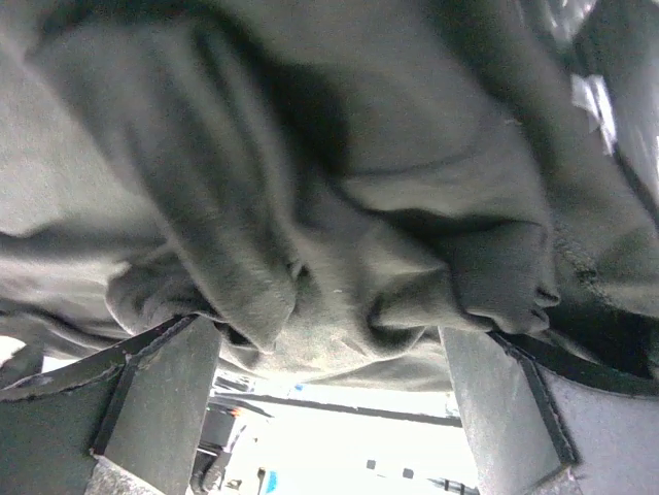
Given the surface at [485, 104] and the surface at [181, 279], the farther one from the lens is the surface at [181, 279].
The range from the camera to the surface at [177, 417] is 11 centimetres.
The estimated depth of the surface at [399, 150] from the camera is 8 centimetres.
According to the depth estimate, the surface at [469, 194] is 9 centimetres from the camera.
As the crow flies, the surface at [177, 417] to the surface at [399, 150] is 9 centimetres.
